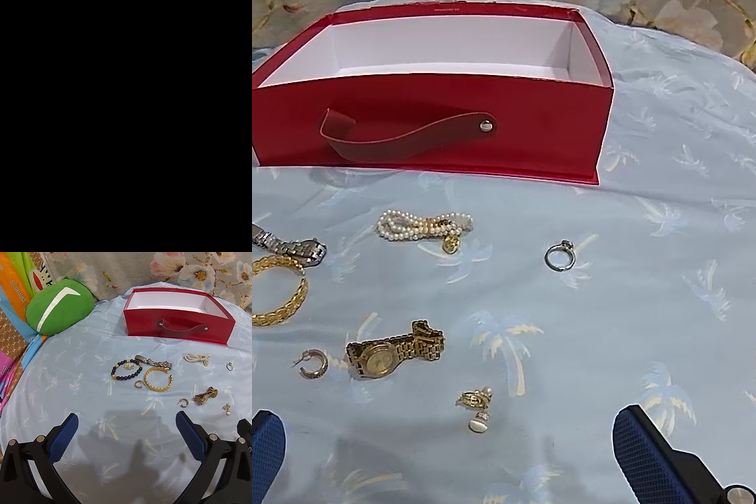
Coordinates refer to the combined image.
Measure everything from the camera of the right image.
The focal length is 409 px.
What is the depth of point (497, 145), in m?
0.314
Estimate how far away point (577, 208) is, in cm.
30.0
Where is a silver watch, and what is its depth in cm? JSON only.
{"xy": [281, 245], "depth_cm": 28.9}
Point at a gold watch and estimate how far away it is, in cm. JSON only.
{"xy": [393, 353], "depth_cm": 22.4}
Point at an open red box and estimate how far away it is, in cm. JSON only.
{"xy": [429, 123], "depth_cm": 30.4}
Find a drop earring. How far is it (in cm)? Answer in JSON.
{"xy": [481, 405], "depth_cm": 21.2}
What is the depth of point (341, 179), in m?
0.323
